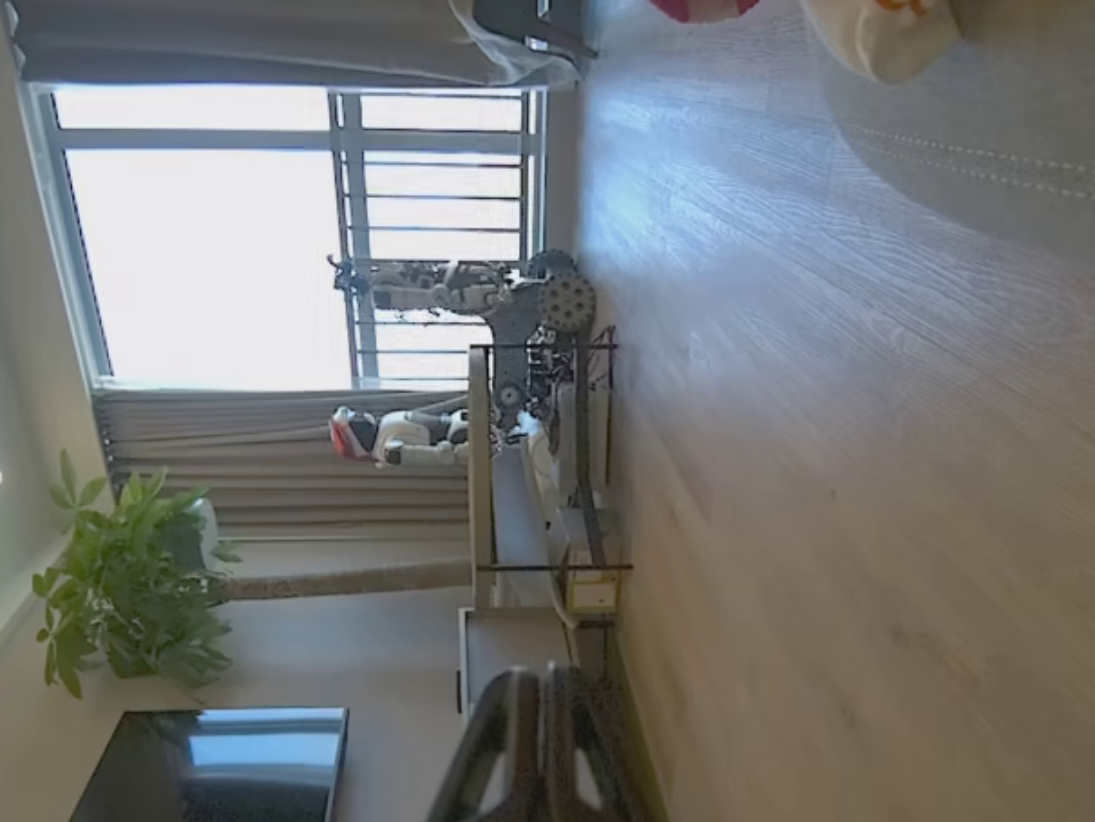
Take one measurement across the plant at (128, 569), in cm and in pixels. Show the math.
Real size ≈ 66.1 cm
Endpoints: (36, 575), (206, 564)
Apparent size = √((206 − 36)² + (575 − 564)²) = 170 px
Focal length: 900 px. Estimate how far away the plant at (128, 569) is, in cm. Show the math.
Depth = focal length × real size / apparent size = 900 × 66.1 / 170 = 349.9 cm
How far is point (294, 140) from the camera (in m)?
3.716
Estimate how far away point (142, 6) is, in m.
3.340
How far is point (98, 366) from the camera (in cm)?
401.4
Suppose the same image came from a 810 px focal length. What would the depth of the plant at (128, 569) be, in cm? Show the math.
Depth = focal length × real size / apparent size = 810 × 66.1 / 170 = 314.9 cm
